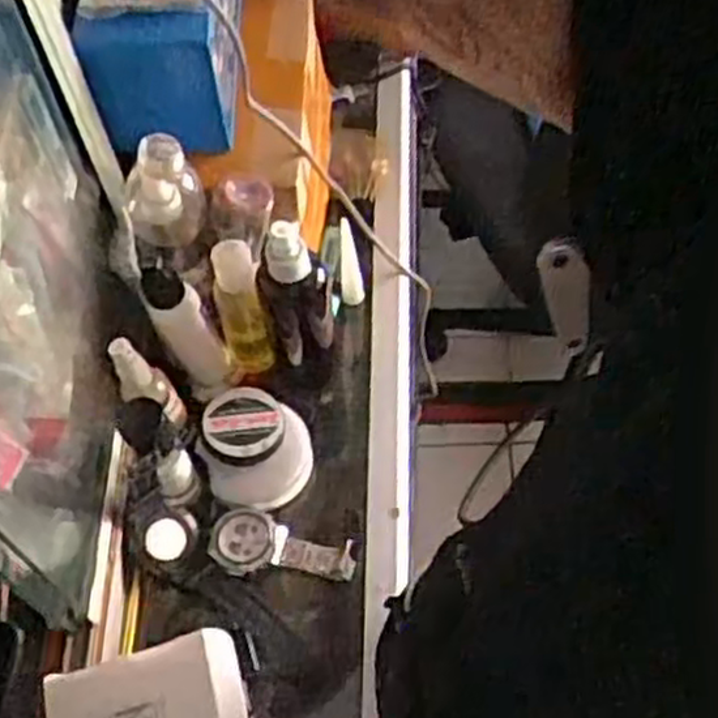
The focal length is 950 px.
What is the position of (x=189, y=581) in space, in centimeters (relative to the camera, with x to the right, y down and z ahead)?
(-11.8, 15.6, 67.0)

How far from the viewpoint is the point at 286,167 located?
71.1 centimetres

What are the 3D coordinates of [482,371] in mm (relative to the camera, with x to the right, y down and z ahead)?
(224, 23, 1721)

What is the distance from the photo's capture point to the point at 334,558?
673 mm

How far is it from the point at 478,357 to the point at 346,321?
0.968 meters

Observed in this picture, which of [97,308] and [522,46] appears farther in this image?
[97,308]

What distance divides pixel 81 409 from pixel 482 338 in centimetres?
110.0

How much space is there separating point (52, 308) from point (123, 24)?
18.5 cm

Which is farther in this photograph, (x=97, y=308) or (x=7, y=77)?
(x=97, y=308)

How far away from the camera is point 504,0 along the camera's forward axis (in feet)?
0.938

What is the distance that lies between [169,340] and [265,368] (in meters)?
0.079

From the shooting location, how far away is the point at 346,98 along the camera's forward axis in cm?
89.4

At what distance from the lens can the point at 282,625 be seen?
671 millimetres

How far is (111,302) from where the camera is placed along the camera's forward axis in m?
0.676

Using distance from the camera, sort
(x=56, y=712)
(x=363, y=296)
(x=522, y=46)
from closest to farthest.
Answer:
1. (x=522, y=46)
2. (x=56, y=712)
3. (x=363, y=296)

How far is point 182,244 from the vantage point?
67.7cm

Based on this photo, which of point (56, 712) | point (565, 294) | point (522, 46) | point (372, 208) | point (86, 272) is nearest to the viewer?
point (522, 46)

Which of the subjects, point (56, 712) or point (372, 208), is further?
point (372, 208)

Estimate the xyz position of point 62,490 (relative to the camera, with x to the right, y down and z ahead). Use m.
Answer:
(-0.201, 0.089, 0.656)

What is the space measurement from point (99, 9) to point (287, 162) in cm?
16.4

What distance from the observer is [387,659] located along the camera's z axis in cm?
57.8

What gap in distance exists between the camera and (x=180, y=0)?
0.601 m

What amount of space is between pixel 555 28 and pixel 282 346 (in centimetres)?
49.0
